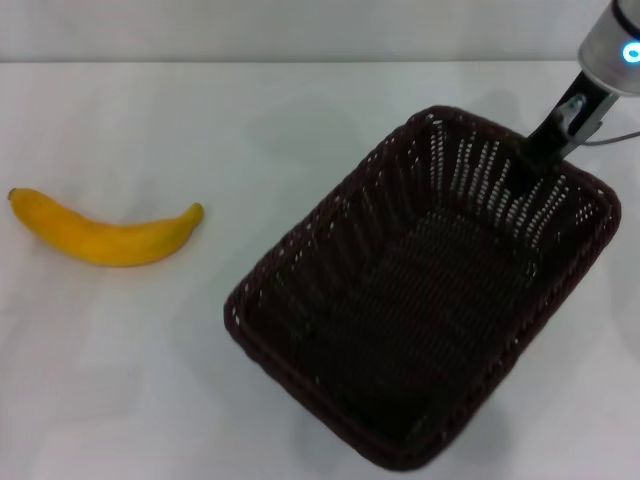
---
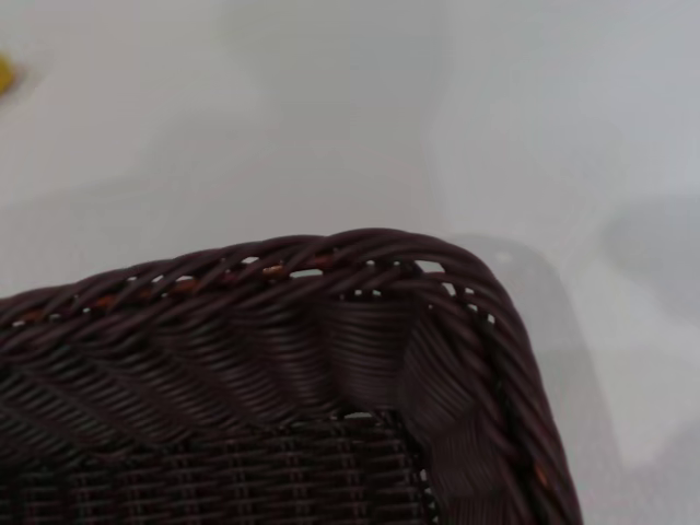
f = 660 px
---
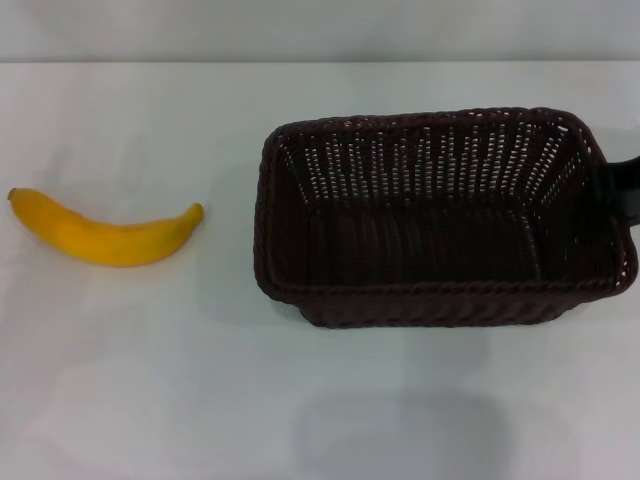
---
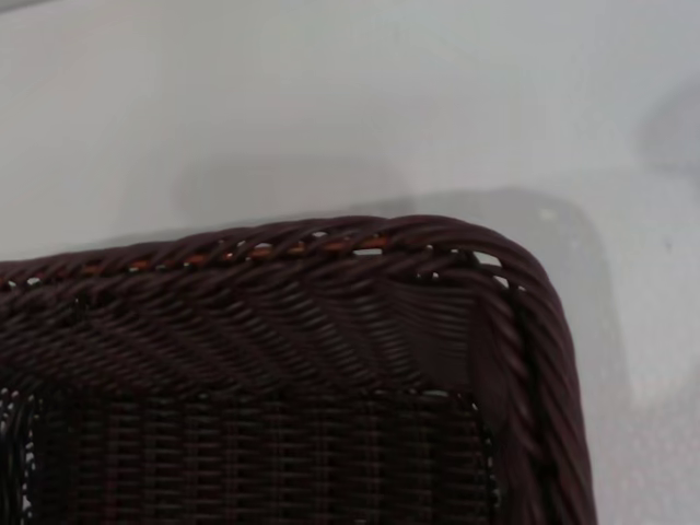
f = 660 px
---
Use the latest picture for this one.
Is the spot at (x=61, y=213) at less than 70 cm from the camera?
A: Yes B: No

A

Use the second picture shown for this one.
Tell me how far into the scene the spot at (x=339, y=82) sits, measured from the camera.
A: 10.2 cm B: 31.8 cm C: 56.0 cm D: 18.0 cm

B

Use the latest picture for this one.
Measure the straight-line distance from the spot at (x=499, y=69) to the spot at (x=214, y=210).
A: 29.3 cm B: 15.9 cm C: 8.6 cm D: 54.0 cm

B

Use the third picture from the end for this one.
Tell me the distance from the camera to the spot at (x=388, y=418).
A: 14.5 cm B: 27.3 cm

B

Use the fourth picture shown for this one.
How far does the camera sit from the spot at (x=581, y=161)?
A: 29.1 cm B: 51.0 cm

A

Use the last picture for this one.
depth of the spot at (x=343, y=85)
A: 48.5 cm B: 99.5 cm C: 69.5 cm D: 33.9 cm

D

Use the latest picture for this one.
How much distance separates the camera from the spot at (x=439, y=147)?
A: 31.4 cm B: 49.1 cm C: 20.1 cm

A

